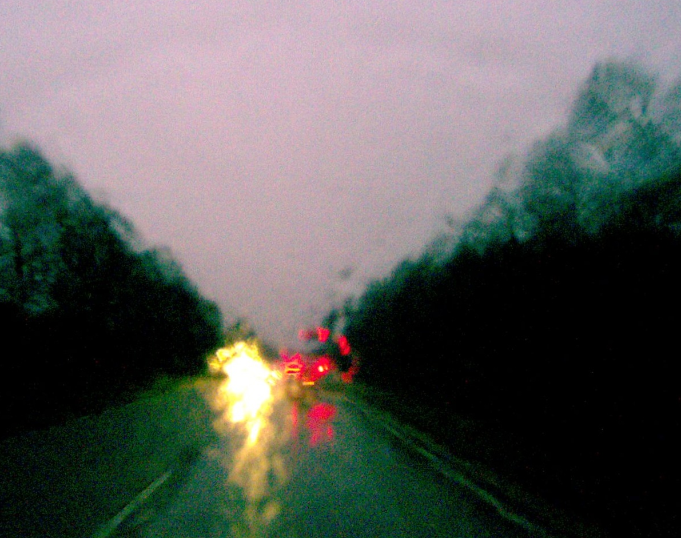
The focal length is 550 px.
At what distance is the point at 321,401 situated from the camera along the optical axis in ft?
73.2

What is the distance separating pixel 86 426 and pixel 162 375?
2673cm

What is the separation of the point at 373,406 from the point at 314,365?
6.15m

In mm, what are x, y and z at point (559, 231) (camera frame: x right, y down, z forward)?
(8460, -1302, 23039)

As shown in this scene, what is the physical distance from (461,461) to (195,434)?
17.6 feet

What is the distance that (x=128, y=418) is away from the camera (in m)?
13.5

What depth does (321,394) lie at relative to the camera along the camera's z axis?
73.4 ft

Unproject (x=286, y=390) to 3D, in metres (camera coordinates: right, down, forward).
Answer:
(-2.22, 4.91, 22.35)

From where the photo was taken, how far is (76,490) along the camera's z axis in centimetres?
596

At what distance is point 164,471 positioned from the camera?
22.7 feet

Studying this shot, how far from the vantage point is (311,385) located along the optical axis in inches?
880

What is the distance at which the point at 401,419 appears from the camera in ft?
43.3

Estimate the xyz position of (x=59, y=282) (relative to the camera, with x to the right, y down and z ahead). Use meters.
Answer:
(-11.85, 0.52, 22.58)

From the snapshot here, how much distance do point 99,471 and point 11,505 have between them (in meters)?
1.64

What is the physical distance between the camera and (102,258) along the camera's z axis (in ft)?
104

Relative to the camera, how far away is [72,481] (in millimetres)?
6409
